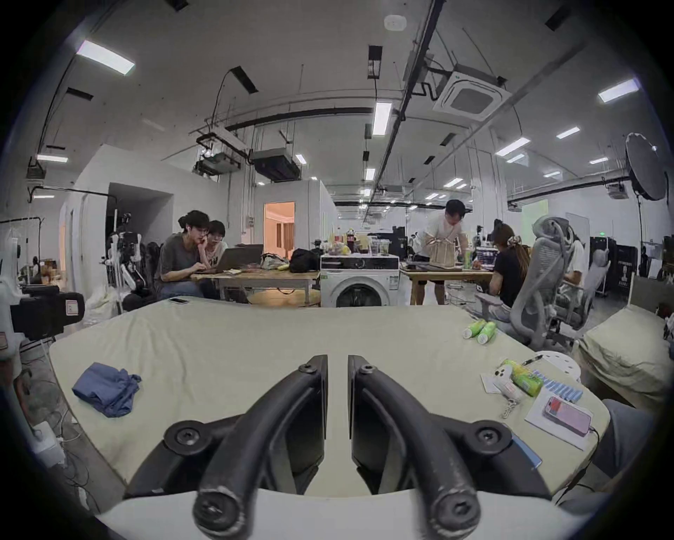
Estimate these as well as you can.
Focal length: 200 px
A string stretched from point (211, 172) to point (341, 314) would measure 6.62m.
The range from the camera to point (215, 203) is 5.29m.
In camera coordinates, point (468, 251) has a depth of 1.49m.
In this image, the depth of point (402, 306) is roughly 1.18m.
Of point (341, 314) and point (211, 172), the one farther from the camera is point (211, 172).
